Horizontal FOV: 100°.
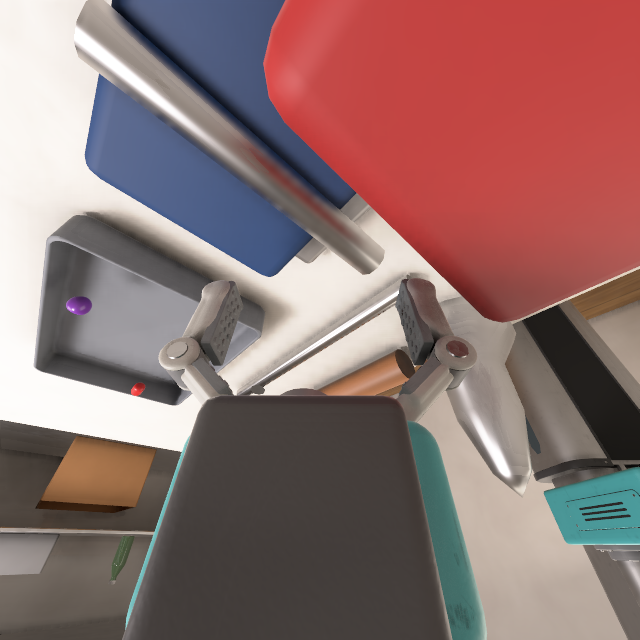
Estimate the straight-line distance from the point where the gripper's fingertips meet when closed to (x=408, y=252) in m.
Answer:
0.113

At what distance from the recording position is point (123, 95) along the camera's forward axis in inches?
3.72

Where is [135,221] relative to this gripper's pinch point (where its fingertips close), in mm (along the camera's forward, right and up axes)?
(64, -126, 55)

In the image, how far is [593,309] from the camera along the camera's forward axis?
5.070ft

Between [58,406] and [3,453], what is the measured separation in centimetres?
233.2

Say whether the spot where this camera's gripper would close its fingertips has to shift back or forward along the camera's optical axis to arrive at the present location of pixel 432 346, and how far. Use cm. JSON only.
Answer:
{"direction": "back", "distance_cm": 2.3}

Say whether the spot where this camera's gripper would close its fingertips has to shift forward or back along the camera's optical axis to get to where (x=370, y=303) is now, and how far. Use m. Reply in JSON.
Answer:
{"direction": "forward", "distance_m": 0.112}

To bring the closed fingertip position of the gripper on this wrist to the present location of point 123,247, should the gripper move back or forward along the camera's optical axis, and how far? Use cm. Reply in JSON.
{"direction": "forward", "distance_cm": 6.3}

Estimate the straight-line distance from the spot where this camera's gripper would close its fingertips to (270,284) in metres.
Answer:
0.117

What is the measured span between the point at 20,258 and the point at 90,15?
219 mm

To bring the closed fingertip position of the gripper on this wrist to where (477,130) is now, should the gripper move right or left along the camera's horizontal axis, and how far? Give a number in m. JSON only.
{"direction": "right", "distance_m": 0.025}

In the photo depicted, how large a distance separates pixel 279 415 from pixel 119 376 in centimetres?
38.2

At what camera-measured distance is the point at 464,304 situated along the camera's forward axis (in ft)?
0.758

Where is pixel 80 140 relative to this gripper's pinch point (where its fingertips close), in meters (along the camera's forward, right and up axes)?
(0.027, -0.131, 0.086)

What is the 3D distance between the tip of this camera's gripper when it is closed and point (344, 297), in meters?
0.122

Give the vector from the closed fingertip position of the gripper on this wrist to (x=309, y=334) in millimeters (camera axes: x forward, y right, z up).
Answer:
(162, -10, -28)

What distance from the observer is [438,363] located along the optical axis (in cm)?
8.4

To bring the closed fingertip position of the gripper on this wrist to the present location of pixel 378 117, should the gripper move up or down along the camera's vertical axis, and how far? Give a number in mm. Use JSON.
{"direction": "up", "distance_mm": 18}

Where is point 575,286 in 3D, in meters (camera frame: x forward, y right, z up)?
(0.066, 0.063, 0.008)

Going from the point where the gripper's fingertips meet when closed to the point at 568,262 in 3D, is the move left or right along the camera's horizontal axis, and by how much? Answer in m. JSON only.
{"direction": "right", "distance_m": 0.057}
